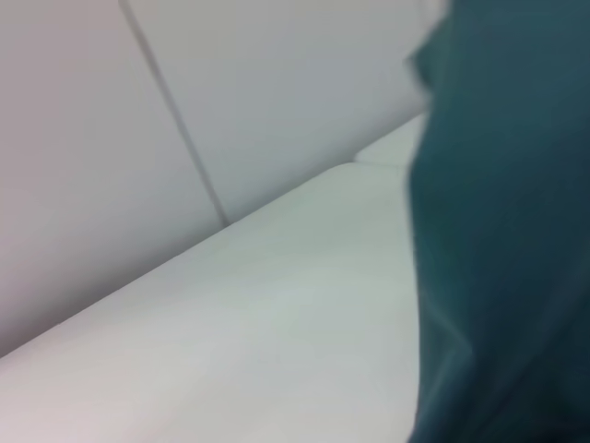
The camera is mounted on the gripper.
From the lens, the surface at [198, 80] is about 641 mm away.
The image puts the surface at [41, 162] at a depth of 575 mm.
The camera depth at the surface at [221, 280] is 539 mm.
